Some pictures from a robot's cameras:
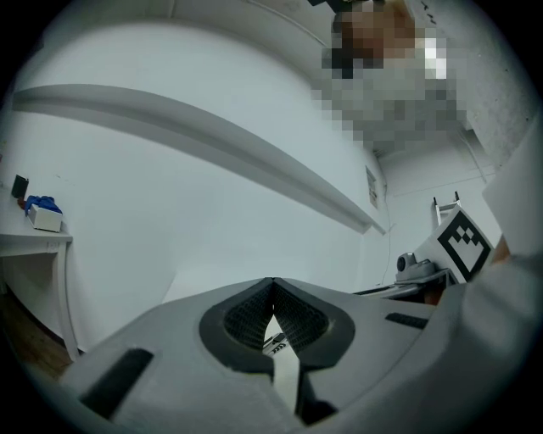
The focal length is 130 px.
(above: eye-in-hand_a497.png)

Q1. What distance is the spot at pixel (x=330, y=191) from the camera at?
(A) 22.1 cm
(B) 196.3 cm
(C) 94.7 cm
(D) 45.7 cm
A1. (C)

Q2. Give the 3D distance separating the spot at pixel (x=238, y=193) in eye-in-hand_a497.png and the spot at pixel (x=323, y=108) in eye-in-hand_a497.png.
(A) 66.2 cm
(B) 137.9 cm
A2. (B)

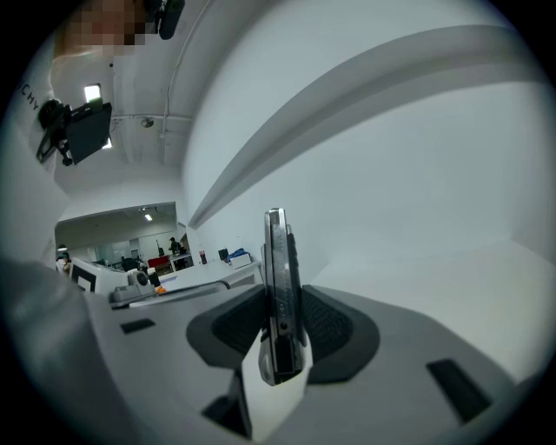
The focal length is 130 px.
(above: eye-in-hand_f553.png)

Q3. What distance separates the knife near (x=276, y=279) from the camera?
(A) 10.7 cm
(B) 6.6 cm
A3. (A)

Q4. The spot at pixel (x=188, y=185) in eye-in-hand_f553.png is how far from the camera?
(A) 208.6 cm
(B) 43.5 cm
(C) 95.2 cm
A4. (A)

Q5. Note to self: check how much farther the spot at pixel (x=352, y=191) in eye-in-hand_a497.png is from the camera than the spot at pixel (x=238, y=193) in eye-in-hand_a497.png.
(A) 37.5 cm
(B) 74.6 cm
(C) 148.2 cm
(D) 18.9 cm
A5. (A)

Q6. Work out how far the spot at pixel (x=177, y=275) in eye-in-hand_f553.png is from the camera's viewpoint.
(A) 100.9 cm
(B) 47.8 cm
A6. (A)

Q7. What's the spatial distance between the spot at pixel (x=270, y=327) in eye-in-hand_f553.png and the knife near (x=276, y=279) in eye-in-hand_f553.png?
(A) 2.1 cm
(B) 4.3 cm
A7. (B)

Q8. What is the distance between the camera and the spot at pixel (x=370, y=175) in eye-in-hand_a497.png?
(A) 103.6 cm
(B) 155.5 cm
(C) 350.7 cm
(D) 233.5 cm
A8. (B)

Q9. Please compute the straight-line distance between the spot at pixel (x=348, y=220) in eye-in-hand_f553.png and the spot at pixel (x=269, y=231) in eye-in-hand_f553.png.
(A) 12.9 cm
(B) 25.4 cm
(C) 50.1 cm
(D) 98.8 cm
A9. (C)

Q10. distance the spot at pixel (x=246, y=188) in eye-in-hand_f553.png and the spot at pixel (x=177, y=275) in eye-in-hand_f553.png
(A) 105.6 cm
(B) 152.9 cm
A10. (A)

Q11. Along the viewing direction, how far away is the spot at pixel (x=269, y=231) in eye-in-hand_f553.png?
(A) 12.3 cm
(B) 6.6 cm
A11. (A)

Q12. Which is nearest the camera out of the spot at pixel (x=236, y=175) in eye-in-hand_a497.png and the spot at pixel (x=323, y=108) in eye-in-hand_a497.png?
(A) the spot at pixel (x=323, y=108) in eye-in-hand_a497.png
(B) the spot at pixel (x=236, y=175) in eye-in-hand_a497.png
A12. (B)

